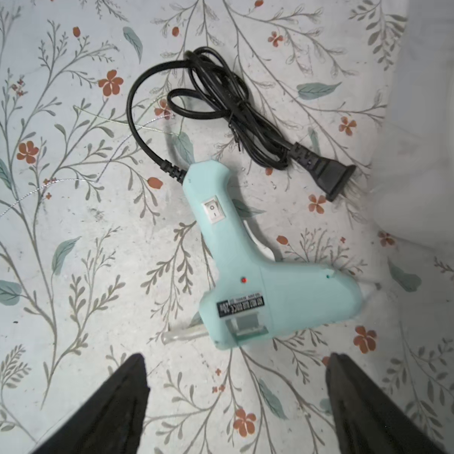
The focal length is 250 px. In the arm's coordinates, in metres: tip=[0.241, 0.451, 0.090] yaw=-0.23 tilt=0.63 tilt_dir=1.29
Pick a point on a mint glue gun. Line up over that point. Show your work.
Mint glue gun: at (271, 298)
Spot straight below the gripper: (238, 330)
Gap right in the picture ≈ 0.019 m
Gap up in the picture ≈ 0.018 m
Picture right, in the arm's axes = (cos(yaw), sin(yaw)) = (cos(-0.23), sin(-0.23)) = (0.974, -0.228)
Picture up, in the arm's axes = (-sin(yaw), cos(yaw)) = (0.228, 0.974)
Move = gap right × picture right + gap up × picture up = 0.019 × (0.974, -0.228) + 0.018 × (0.228, 0.974) = (0.023, 0.013) m
Goal = tip + move = (0.241, 0.451) + (0.023, 0.013) = (0.264, 0.464) m
Length of the move = √(0.023² + 0.013²) = 0.026 m
Lined up already (within 0.02 m)? 0.026 ≥ 0.02, so no
